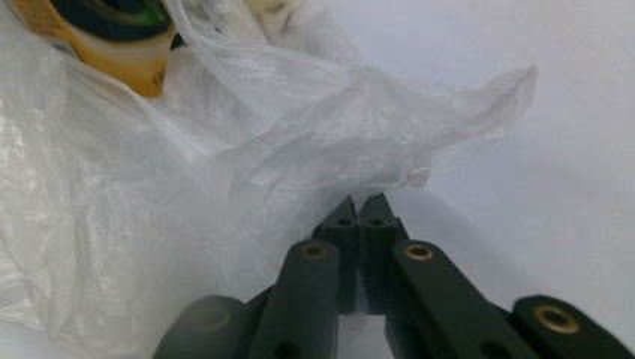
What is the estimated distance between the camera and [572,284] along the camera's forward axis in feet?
0.431

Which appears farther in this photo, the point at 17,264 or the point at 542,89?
the point at 542,89

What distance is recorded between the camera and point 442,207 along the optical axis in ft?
0.477

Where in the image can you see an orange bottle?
(113, 45)

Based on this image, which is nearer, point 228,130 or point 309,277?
point 309,277

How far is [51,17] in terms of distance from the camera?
0.380 feet

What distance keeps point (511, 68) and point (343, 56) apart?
0.095m

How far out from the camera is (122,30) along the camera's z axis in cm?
12.6

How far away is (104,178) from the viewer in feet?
0.434

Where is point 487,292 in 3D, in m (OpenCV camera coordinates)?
(0.068, 0.045, 0.130)

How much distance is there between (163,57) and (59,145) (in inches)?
2.27

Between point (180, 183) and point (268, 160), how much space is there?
0.127 feet

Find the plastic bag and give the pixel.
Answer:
(322, 172)

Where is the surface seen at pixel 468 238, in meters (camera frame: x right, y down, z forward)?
(0.065, 0.026, 0.139)

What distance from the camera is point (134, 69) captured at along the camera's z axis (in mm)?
141

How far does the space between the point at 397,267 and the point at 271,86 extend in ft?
0.394

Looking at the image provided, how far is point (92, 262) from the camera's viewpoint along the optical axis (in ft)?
0.372

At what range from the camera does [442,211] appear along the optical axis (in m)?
0.144

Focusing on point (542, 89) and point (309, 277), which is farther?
point (542, 89)
